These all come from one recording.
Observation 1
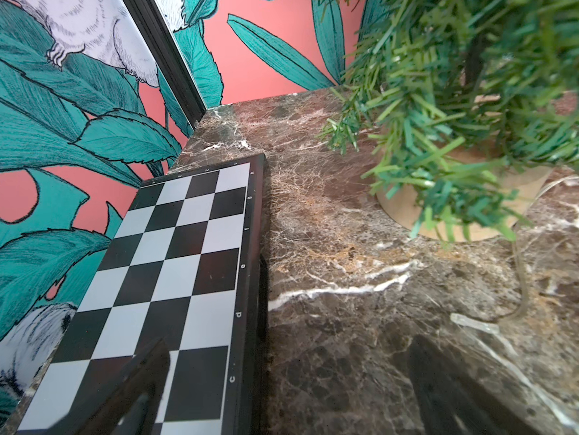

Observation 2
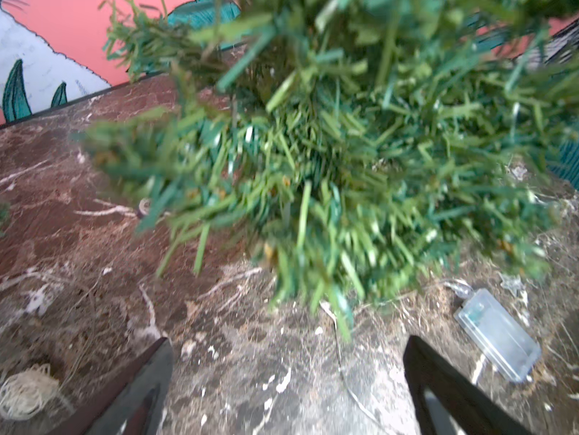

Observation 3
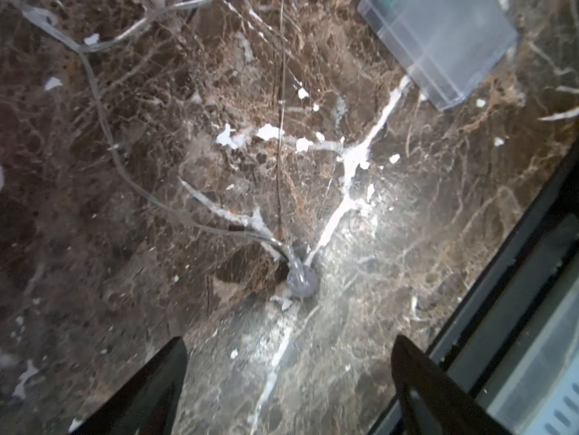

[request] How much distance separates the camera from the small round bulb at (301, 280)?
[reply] approximately 14.6 centimetres
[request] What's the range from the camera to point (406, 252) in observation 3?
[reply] approximately 15.4 centimetres
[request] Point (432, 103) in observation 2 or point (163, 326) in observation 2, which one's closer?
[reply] point (432, 103) in observation 2
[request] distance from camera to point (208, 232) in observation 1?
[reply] approximately 19.9 centimetres
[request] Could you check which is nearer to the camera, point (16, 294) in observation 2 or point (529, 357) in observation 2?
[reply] point (16, 294) in observation 2
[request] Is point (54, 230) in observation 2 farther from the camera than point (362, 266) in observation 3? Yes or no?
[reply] yes
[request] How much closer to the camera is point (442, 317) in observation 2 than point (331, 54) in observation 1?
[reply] 6.8 centimetres
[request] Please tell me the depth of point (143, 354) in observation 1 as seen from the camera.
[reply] approximately 8.3 centimetres
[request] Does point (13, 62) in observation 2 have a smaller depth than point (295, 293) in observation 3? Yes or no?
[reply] no
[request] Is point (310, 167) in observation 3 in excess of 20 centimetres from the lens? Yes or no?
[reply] no
